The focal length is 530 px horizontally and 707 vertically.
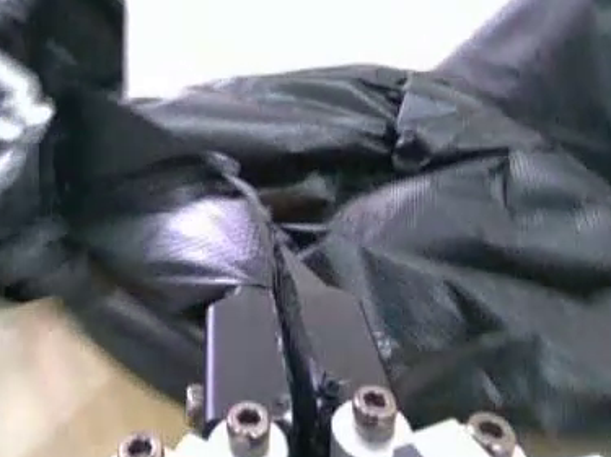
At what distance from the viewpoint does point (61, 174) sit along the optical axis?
18.9 centimetres

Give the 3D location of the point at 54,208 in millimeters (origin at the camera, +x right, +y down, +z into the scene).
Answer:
(-96, -6, 191)

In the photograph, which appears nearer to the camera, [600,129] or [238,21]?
[600,129]

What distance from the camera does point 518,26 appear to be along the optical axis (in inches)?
14.79

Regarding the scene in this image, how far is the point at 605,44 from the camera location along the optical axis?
1.120 ft

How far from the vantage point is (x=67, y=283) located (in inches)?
7.13

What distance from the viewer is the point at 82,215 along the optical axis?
0.183m

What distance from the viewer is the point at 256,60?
553mm

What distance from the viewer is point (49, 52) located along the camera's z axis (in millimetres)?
696

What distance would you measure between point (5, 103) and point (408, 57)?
0.329 metres

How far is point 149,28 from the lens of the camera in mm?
665

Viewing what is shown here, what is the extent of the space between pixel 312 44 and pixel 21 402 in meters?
0.378

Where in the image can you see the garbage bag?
(417, 233)

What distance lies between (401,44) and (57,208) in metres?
0.324

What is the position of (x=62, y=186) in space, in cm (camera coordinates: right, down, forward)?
(-9.2, -1.2, 18.9)
